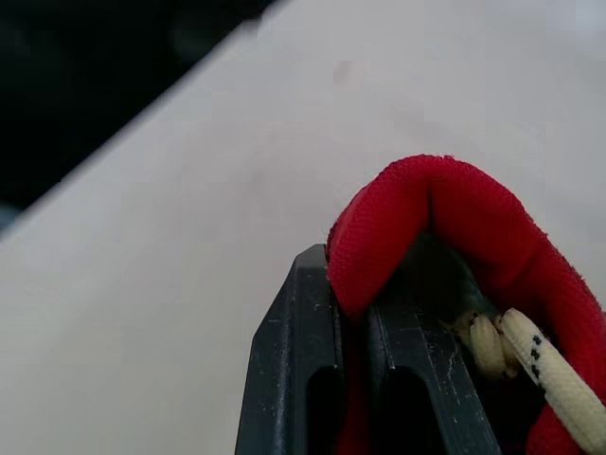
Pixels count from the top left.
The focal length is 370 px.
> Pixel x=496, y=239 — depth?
The depth is 2.6 in.
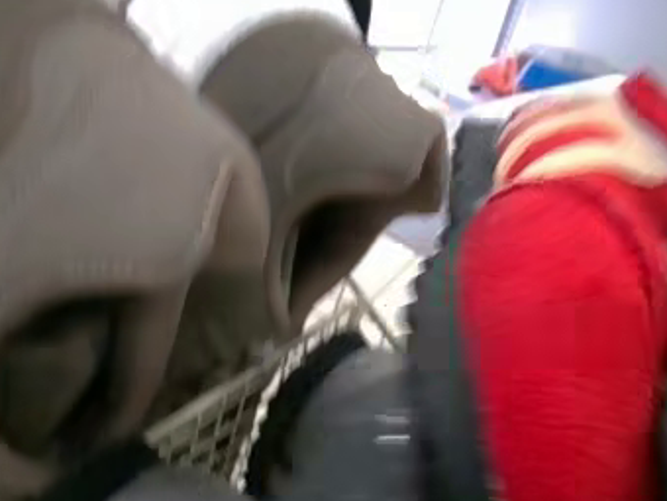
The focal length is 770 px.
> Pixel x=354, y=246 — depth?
The depth is 10.8 in.
